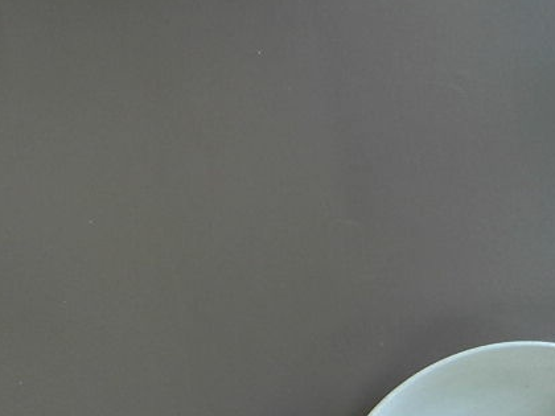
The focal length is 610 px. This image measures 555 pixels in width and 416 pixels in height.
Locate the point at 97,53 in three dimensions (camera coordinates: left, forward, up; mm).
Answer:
(93, 314, 80)

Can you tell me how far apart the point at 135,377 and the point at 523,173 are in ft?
0.733

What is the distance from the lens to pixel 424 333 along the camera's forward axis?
12.25 inches

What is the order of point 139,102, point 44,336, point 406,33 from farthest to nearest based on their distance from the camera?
point 406,33 > point 139,102 > point 44,336

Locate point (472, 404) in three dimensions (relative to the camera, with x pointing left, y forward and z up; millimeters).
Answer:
(-94, 303, -96)

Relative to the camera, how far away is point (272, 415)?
0.297 metres

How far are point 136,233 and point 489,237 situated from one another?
18.0 centimetres

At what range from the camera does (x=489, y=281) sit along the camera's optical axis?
0.318 metres

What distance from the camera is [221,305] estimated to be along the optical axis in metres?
0.302

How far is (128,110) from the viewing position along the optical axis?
31.2 cm

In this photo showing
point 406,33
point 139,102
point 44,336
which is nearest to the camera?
point 44,336

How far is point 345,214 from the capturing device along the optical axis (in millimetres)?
315

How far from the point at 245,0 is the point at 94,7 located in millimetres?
79

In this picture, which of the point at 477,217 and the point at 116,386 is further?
the point at 477,217

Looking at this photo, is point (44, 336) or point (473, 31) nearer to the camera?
point (44, 336)

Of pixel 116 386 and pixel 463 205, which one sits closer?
pixel 116 386

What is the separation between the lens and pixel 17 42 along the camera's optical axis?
0.311m

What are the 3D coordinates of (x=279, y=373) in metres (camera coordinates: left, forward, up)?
(-0.001, 0.300, -0.081)

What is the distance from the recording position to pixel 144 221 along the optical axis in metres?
0.304

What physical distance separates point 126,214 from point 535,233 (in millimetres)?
210

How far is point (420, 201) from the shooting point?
12.61 inches

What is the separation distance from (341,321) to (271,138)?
3.91 inches

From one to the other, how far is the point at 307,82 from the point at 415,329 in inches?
5.43
